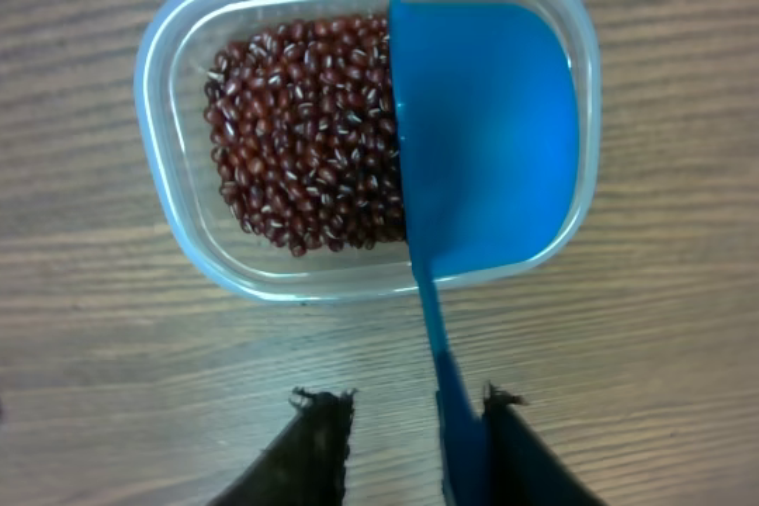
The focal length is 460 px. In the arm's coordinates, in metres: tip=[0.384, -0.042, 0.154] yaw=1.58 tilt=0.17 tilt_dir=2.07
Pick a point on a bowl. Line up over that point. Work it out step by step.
Bowl: pixel (325, 269)
Where the gripper would land: (383, 245)
Error right in the image: about -0.026 m
Error up in the image: about -0.010 m
Image right, in the arm's axes = (cos(yaw), sin(yaw)) = (cos(1.58), sin(1.58)) = (-0.009, 1.000)
Image up, in the arm's axes = (-sin(yaw), cos(yaw)) = (-1.000, -0.009)
Move = error right * image right + error up * image up = -0.026 * (-0.009, 1.000) + (-0.010) * (-1.000, -0.009) = (0.010, -0.026) m
Target = tip + move = (0.384, -0.042) + (0.010, -0.026) = (0.394, -0.068) m
Distance to move = sqrt(0.010^2 + (-0.026)^2) = 0.028 m
Lined up before the move (within 0.02 m)? 0.028 >= 0.02, so no
